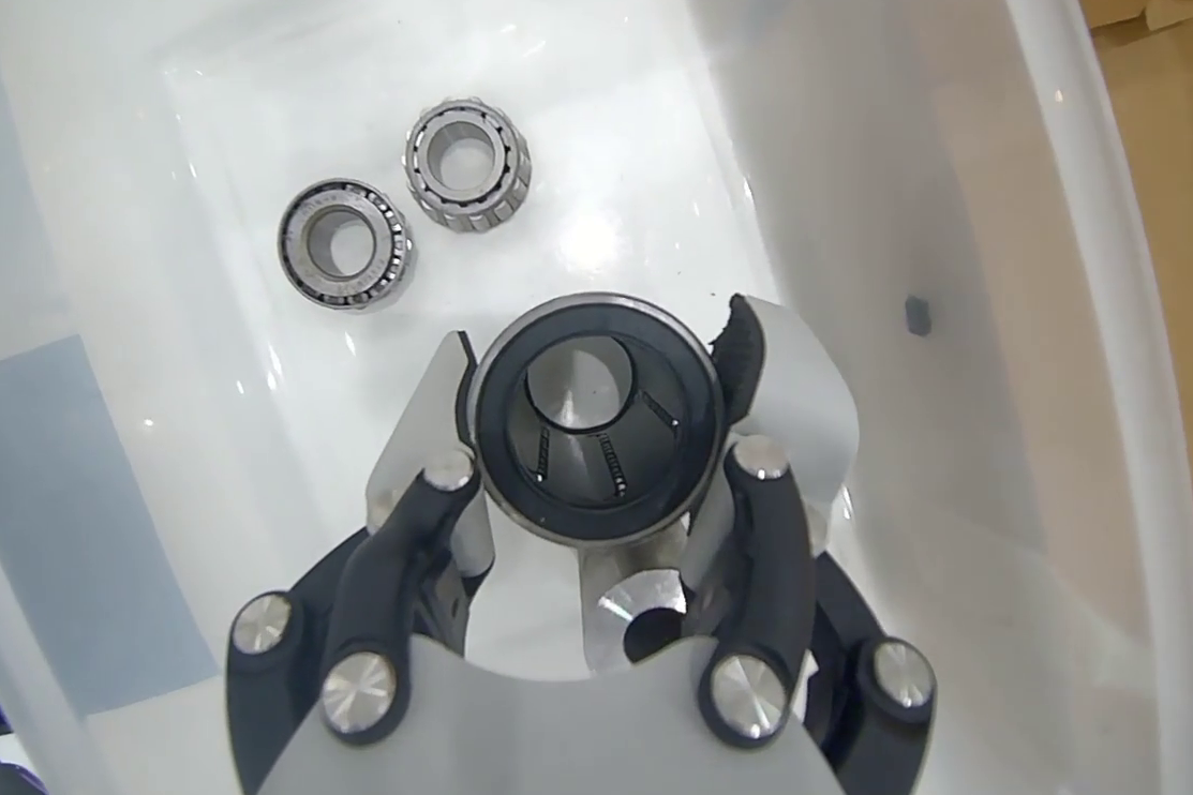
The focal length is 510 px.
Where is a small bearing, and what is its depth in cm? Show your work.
Position in the image: (467, 139)
Edge pixels: (431, 108), (503, 221)
Apparent size = sqrt((503 - 431)^2 + (221 - 108)^2) = 134 px
Actual size: about 3.8 cm
Depth = focal length * actual size / apparent size = 510 * 3.8 / 134 = 14.5 cm
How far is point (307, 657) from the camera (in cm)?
6.8
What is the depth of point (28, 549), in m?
0.168
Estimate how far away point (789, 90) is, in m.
0.134
